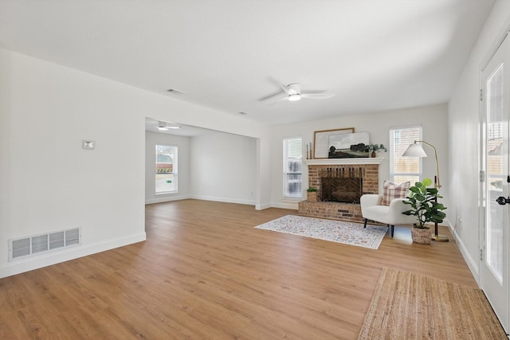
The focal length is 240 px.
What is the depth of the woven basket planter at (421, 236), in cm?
387.7
